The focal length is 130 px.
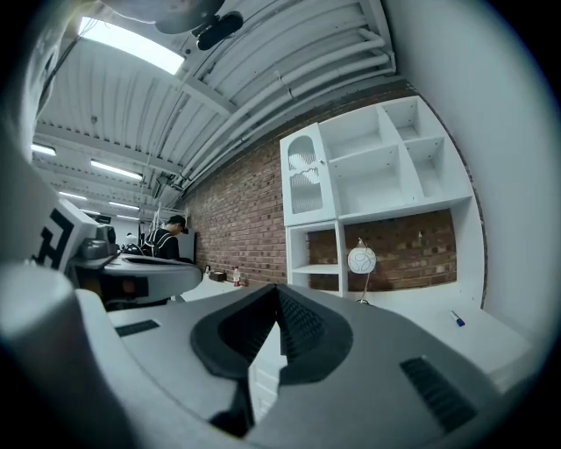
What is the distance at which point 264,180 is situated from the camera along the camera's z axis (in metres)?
1.384

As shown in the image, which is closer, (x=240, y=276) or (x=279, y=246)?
(x=279, y=246)

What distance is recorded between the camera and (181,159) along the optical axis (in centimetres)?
220.3

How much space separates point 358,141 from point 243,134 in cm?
137.3

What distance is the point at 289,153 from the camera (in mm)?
828

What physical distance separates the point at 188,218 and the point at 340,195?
306.2 cm

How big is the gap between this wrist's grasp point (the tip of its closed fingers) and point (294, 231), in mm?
702

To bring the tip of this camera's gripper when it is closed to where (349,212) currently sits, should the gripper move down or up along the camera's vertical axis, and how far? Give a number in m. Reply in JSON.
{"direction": "up", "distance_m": 0.099}

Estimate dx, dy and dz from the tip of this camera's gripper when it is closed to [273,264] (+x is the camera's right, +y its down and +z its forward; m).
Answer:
(-0.052, 0.351, 1.048)

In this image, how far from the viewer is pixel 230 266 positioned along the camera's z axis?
1.494m

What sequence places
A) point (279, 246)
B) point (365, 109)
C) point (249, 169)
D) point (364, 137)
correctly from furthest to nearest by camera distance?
point (249, 169), point (279, 246), point (364, 137), point (365, 109)

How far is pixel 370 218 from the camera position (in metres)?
0.635

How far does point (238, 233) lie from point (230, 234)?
0.515 ft

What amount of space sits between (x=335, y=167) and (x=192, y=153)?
2640 mm

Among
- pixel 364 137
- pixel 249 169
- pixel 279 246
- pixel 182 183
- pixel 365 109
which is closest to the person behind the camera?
pixel 365 109

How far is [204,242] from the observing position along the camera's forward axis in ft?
6.476

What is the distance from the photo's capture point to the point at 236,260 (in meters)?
1.453

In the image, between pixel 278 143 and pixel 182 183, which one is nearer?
pixel 278 143

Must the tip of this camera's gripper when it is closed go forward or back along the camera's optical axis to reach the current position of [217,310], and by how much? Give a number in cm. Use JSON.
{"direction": "back", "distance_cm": 4.8}

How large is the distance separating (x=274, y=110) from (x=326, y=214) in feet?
4.340

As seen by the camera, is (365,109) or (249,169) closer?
(365,109)

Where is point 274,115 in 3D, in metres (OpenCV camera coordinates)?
(-0.053, -1.159, 1.241)

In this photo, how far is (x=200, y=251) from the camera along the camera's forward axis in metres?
2.034

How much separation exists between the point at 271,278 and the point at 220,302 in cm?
117.6

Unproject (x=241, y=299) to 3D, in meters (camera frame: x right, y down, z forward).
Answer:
(-0.025, 0.052, 0.076)

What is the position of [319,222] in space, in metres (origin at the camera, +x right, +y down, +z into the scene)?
(0.204, 0.013, 0.658)

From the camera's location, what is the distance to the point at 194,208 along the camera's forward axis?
8.140 ft
